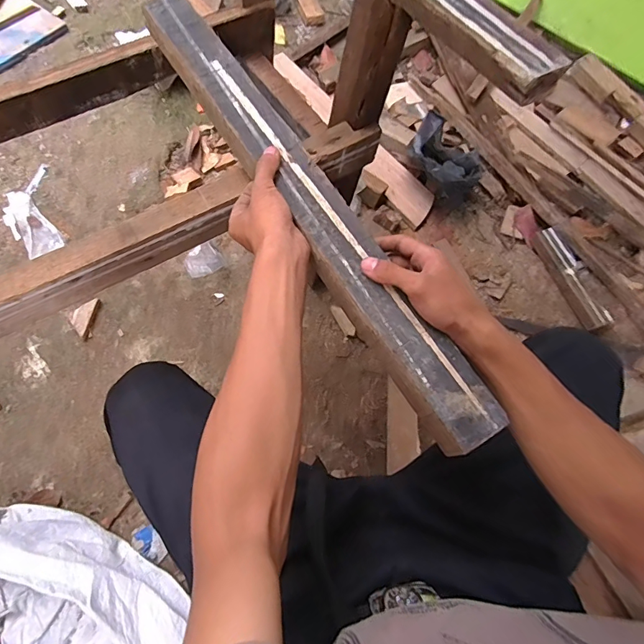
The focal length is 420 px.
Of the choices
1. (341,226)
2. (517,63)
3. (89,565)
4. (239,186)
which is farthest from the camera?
(89,565)

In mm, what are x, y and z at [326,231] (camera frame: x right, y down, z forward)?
(2, -95, 443)

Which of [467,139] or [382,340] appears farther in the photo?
[467,139]

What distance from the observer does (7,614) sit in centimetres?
61.0

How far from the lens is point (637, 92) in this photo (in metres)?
1.216

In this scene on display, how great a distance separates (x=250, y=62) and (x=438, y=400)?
24.27 inches

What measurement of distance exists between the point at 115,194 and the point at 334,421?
72.9cm

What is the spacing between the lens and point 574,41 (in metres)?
1.253

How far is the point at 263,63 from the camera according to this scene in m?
0.684

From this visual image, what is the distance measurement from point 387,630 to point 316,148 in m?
0.512

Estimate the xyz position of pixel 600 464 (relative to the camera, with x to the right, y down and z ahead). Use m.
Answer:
(0.236, 0.122, 0.397)

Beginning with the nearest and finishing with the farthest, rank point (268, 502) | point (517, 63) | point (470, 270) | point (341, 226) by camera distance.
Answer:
point (268, 502) → point (517, 63) → point (341, 226) → point (470, 270)

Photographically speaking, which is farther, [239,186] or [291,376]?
[239,186]

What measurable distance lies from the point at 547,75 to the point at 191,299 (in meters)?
0.731

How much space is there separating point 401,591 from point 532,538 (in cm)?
17.5

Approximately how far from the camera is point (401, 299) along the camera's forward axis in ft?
1.402

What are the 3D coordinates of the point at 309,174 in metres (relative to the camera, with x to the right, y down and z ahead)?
(-0.016, -0.163, 0.464)

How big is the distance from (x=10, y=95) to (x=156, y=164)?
51.4cm

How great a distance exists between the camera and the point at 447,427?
398mm

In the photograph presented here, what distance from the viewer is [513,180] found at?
111.0 centimetres

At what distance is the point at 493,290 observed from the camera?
1.032 meters

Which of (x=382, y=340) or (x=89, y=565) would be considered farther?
(x=89, y=565)

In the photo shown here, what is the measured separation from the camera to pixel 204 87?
0.484 metres
